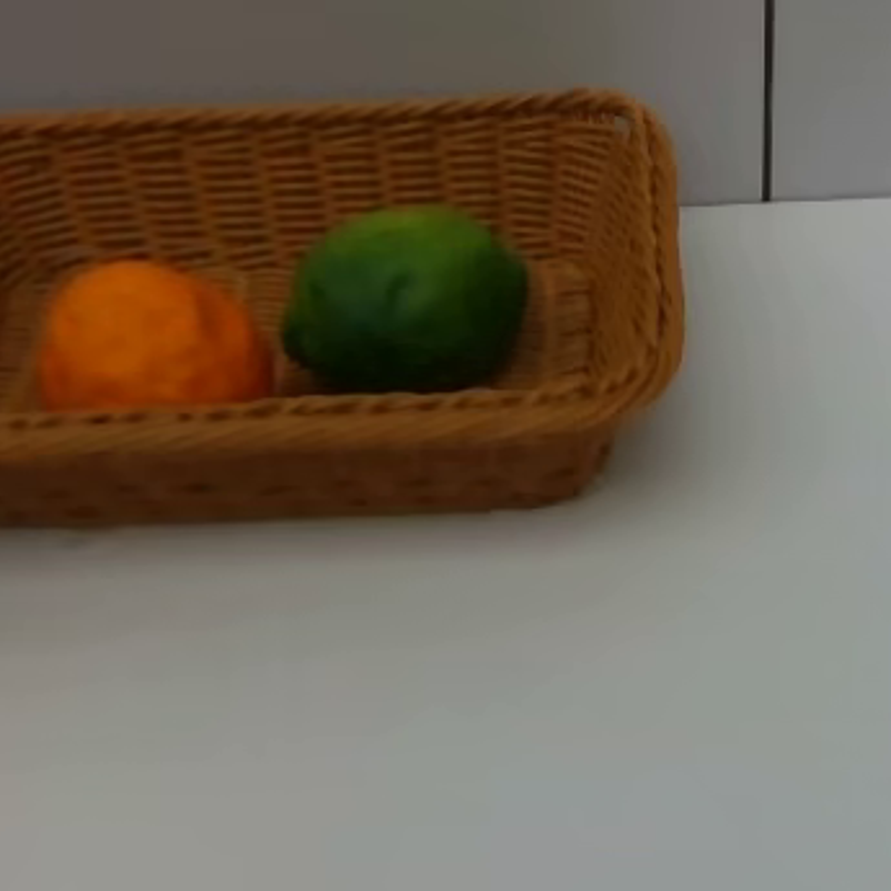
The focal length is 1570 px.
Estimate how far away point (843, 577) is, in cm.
52.8
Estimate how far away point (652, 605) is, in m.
0.522
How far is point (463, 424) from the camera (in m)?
0.490
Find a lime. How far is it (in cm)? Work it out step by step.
Pixel: (406, 303)
Endpoints: (290, 299), (525, 299)
Apparent span = 525 − 290 = 235 px
Physical span ≈ 8.3 cm
Depth = focal length × physical span ÷ apparent span = 1570 × 8.3 ÷ 235 = 55.5 cm
